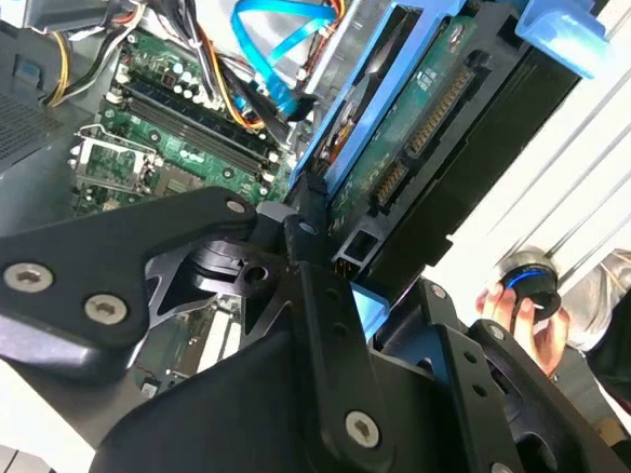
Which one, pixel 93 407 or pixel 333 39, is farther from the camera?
pixel 333 39

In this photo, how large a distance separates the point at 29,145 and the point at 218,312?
26.4cm

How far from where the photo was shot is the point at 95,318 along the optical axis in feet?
0.212

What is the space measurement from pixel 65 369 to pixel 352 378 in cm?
4.4

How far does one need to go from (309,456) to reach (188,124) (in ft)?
1.225

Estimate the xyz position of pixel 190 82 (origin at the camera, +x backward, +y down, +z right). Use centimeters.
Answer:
(-36.9, -13.2, -10.7)

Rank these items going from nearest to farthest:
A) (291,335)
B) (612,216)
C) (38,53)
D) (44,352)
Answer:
(44,352) < (291,335) < (38,53) < (612,216)

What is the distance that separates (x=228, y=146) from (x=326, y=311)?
0.341m

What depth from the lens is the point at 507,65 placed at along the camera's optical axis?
96 millimetres

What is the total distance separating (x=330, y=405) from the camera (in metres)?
0.064

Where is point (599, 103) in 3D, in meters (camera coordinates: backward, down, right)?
(-0.391, -0.124, 0.262)

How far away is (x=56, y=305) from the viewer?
63mm

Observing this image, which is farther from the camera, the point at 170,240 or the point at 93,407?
the point at 170,240

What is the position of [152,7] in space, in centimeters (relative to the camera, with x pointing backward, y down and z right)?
(-34.8, -18.6, -13.1)

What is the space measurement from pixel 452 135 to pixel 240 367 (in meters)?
0.073

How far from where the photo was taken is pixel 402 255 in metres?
0.118

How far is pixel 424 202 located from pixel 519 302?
0.392 m

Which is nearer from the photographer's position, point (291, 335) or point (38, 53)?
point (291, 335)

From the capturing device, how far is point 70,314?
0.063m

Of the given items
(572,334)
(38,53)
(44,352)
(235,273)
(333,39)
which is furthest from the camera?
(572,334)

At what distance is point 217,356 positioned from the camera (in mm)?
454

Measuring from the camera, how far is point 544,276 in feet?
1.500

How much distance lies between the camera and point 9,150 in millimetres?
308
